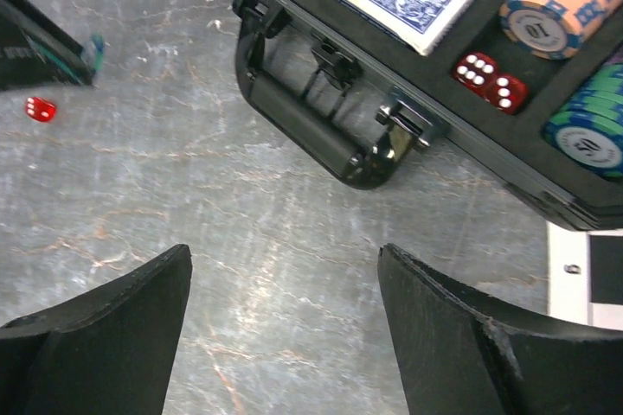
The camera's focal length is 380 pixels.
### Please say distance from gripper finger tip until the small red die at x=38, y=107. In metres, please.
0.307 metres

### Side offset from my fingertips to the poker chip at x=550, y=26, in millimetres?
Right 119 millimetres

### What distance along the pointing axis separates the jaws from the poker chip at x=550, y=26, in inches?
3.4 inches

